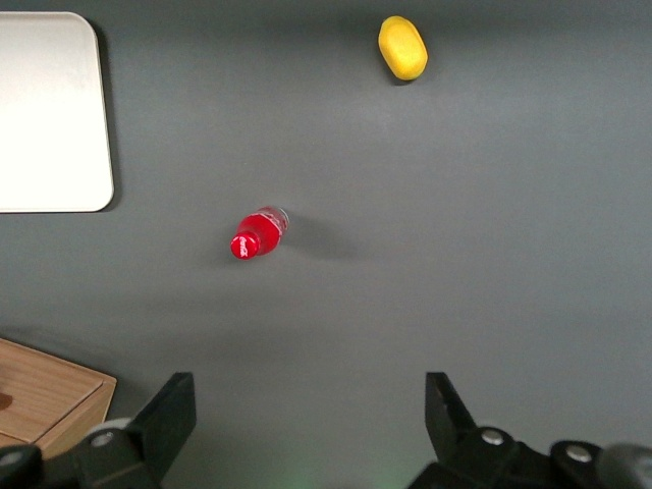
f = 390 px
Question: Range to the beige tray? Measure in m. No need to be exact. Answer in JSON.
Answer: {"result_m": 0.56}

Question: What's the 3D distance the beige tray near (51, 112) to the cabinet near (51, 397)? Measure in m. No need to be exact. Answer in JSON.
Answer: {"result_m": 0.40}

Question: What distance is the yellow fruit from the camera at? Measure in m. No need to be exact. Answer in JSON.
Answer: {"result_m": 0.51}

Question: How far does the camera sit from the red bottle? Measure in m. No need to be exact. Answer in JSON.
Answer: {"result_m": 0.43}

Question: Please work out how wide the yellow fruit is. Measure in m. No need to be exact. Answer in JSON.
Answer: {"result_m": 0.06}

